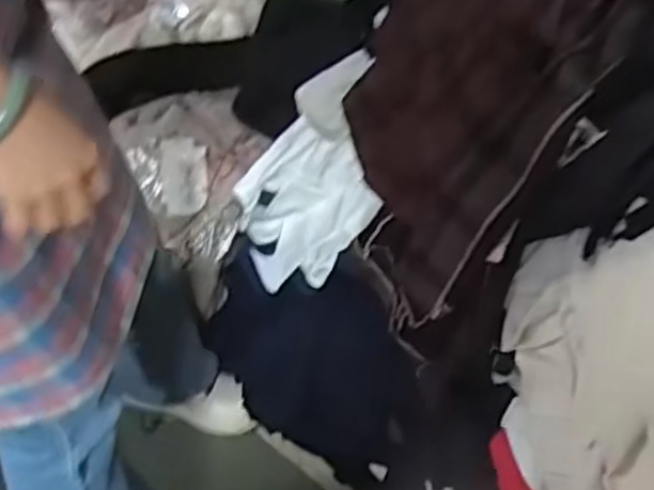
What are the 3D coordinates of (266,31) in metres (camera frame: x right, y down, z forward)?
(-0.087, -0.308, 1.095)

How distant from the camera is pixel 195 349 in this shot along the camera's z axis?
995 millimetres

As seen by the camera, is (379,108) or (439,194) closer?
(439,194)

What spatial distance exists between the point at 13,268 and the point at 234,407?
562 millimetres

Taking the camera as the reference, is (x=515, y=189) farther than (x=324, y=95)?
No

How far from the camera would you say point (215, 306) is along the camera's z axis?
102.9cm

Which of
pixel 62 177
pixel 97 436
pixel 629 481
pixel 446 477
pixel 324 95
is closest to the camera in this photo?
pixel 62 177

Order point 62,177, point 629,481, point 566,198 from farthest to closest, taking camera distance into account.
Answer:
point 566,198 → point 629,481 → point 62,177

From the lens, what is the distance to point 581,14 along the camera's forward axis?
0.615 m

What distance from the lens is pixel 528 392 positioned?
65.5 cm

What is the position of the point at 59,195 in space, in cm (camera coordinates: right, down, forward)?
(-16.9, -3.1, 47.9)

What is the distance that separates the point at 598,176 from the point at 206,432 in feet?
2.184

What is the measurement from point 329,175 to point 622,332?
1.281 ft

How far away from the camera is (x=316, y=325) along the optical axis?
869mm

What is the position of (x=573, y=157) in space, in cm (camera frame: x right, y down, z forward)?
(20.1, -7.1, 62.1)

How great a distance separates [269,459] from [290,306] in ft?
0.940

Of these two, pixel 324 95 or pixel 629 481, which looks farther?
pixel 324 95

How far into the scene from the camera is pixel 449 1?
0.698 m

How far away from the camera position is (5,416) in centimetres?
62.8

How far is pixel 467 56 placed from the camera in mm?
662

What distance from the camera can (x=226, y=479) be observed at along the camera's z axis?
1058mm

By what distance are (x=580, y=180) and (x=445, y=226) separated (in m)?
0.118

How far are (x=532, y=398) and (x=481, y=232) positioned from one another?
0.150 metres
